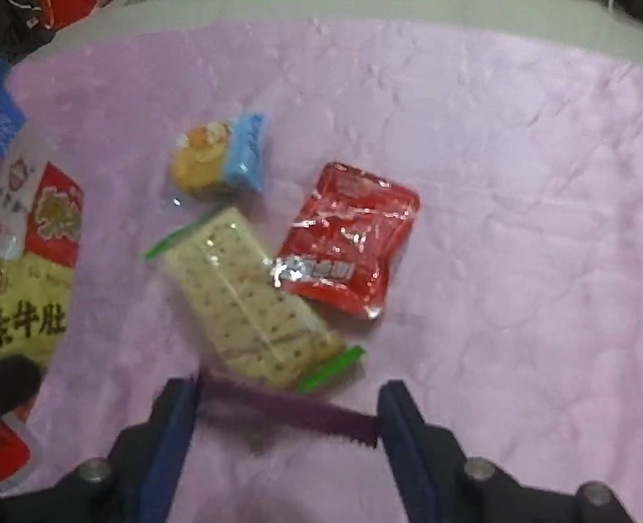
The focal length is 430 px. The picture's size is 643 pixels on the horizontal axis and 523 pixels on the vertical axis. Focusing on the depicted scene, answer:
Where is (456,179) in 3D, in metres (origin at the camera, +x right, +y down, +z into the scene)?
(0.085, -0.052, 0.253)

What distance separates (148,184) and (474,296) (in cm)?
23.3

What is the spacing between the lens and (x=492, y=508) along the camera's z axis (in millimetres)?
64

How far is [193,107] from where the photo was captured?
1.053 ft

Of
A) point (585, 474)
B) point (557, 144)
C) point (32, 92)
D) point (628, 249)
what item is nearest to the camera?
point (585, 474)

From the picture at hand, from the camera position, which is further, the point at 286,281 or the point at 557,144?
the point at 557,144

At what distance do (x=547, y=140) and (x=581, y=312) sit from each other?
125mm

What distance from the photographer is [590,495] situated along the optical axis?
0.214 feet

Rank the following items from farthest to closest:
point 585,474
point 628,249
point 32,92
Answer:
point 32,92 → point 628,249 → point 585,474

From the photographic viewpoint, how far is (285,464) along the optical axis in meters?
0.190

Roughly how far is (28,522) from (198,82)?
0.353m

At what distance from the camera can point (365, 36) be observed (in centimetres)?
33.1

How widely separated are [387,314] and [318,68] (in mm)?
213

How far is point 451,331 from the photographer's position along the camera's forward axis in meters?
0.211

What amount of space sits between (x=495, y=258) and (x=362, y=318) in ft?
0.274

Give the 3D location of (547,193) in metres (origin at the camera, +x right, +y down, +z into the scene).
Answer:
(0.144, -0.044, 0.240)

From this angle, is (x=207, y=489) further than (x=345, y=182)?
No

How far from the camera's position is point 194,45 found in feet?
1.205

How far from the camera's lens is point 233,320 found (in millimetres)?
218

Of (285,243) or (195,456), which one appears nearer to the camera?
(195,456)

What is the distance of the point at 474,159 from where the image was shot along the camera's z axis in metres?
0.258

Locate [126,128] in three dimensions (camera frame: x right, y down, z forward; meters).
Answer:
(-0.166, -0.117, 0.324)

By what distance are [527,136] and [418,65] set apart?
0.339 feet
